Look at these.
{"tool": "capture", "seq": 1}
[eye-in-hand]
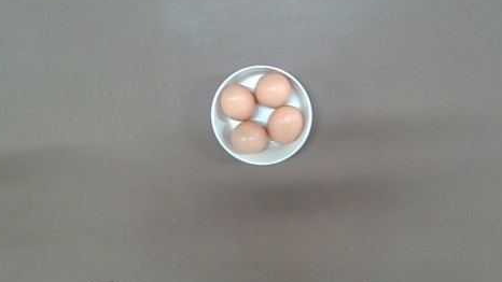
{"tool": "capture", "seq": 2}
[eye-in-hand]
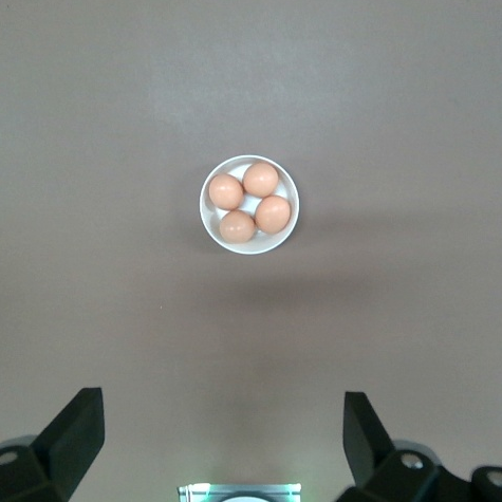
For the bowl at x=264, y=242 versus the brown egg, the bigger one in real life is the bowl.
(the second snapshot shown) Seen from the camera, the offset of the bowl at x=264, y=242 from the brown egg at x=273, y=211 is 0.01 metres to the left, 0.04 metres down and 0.03 metres forward.
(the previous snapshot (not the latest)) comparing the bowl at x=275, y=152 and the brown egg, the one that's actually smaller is the brown egg.
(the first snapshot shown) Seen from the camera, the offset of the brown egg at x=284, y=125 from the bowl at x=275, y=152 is 0.01 metres to the right, 0.03 metres up and 0.02 metres back.
